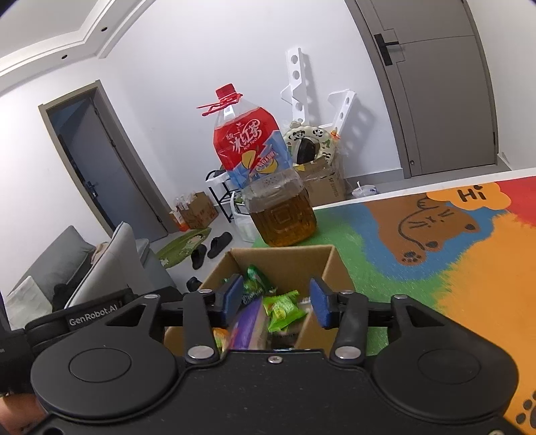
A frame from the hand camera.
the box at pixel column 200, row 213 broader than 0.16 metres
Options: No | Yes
Yes
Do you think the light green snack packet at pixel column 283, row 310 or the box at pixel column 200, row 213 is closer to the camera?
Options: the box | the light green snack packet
the light green snack packet
